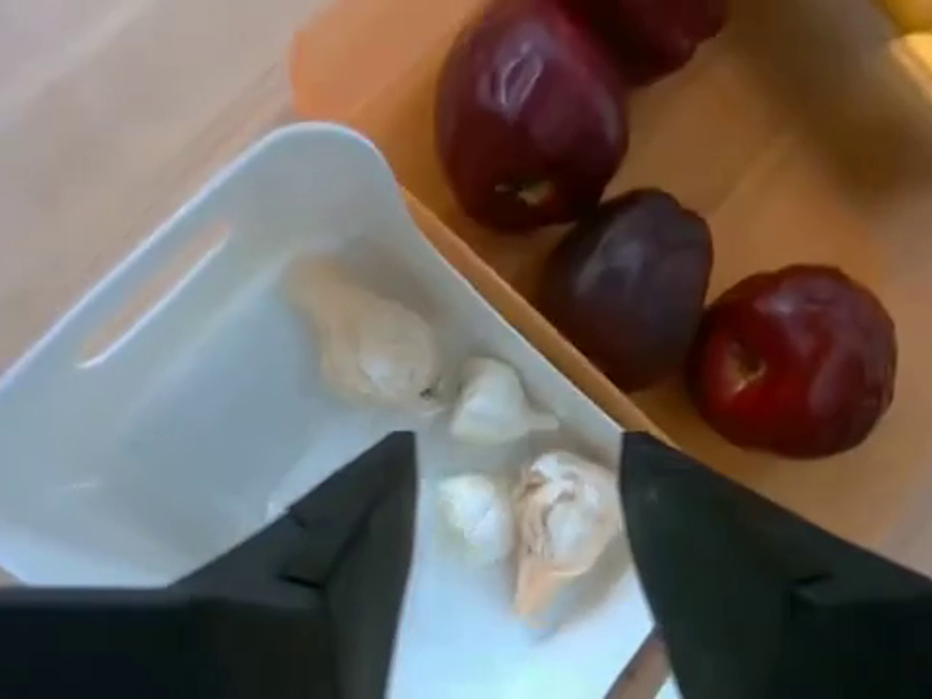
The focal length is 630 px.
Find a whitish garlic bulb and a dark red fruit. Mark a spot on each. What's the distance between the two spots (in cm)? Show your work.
Whitish garlic bulb: at (379, 346), depth ≈ 21.2 cm
Dark red fruit: at (789, 379), depth ≈ 21.9 cm
Offset in the image plane ≈ 14.2 cm
Depth offset = 21.9 - 21.2 = 0.7 cm
Total distance = √(offset in the image plane² + depth offset²) = √(14.2² + 0.7²) = 14.2 cm
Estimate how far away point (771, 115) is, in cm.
29.1
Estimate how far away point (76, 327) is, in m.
0.15
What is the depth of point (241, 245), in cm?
19.1
